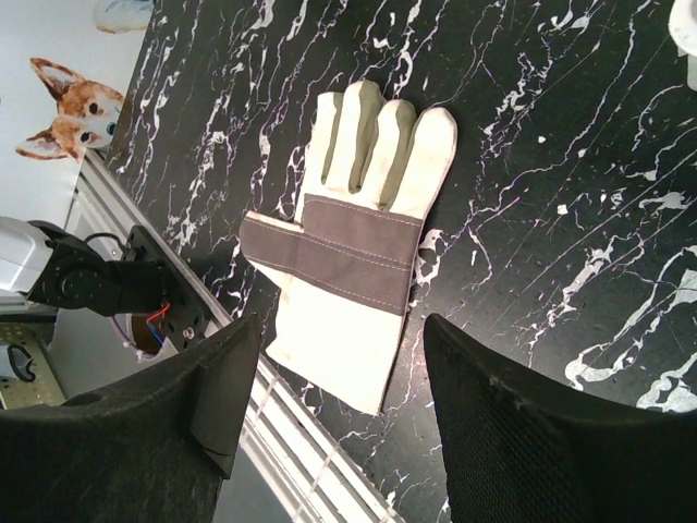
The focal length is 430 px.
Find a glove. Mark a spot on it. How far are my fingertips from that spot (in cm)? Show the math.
Where the fingertips would meet: at (342, 322), depth ≈ 14.9 cm
Glove: at (340, 264), depth ≈ 35.6 cm
Forward = object depth − fingertip depth = 35.6 − 14.9 = 20.7 cm
Right of the fingertips ≈ -0.5 cm
Down from the fingertips ≈ -2.1 cm
Distance = √(forward² + right² + down²) = √(20.7² + (-0.5)² + (-2.1)²) = 20.8 cm
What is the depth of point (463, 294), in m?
0.307
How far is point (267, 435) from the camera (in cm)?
42.2
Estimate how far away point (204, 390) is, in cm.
9.0
